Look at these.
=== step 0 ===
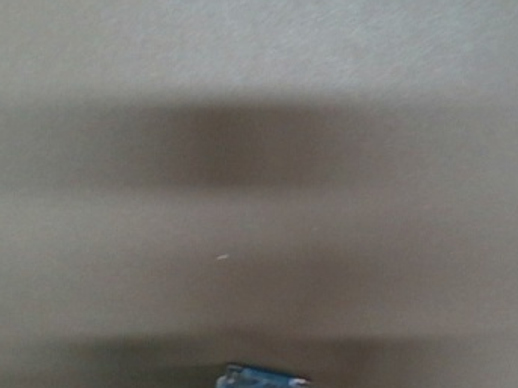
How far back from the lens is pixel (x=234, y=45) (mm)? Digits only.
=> 194
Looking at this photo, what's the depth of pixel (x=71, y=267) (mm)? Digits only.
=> 208
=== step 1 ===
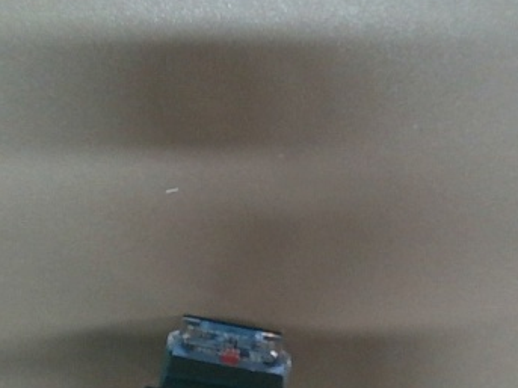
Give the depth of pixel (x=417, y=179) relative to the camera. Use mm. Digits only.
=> 173
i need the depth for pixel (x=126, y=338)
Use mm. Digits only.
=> 187
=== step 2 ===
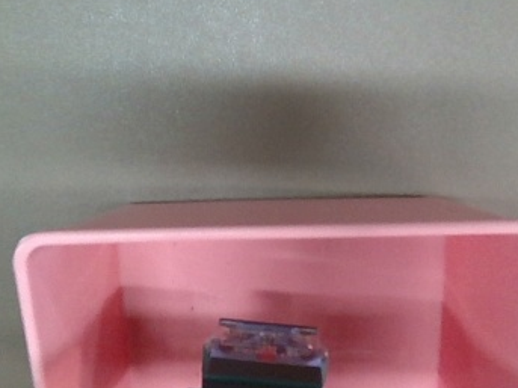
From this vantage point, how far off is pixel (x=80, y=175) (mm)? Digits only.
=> 225
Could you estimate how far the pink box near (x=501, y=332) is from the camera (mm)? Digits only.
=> 183
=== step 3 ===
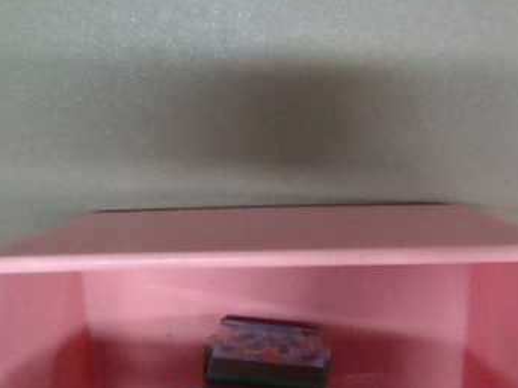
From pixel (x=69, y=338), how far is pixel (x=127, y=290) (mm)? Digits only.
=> 24
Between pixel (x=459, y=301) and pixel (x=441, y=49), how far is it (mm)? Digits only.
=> 82
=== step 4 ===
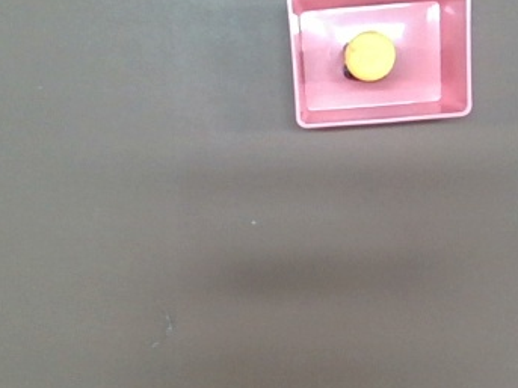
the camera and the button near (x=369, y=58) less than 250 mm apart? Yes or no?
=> No.
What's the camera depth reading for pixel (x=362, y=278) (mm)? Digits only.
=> 582
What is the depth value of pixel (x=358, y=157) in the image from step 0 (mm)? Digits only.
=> 198
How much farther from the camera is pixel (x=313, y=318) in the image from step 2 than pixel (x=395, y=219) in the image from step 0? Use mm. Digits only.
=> 31
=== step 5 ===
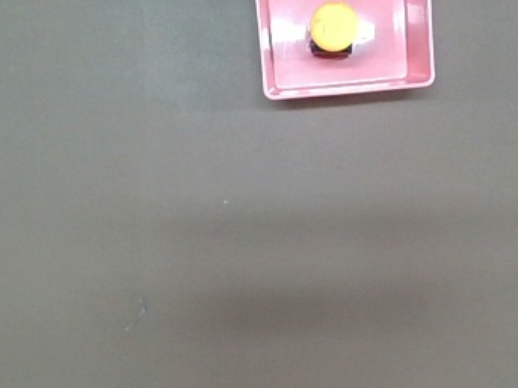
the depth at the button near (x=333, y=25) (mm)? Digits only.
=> 473
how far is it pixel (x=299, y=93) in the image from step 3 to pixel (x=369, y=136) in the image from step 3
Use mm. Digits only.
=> 26
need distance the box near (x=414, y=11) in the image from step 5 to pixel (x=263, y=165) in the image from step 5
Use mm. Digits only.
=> 198
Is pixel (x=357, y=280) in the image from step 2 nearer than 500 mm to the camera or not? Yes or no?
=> Yes.
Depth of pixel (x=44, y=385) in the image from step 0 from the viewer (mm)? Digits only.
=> 217
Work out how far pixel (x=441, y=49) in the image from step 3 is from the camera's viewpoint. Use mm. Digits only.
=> 178
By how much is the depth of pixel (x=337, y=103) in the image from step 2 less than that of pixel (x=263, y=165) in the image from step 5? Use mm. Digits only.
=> 360
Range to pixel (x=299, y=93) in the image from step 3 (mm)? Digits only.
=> 182
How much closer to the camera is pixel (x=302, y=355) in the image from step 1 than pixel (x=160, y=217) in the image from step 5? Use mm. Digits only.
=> 401
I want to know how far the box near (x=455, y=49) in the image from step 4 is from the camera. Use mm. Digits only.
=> 494
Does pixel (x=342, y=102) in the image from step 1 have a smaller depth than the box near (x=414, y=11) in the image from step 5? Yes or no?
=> Yes.
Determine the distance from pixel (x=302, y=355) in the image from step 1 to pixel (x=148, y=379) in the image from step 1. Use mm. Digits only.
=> 51
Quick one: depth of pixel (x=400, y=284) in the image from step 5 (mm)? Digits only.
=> 588
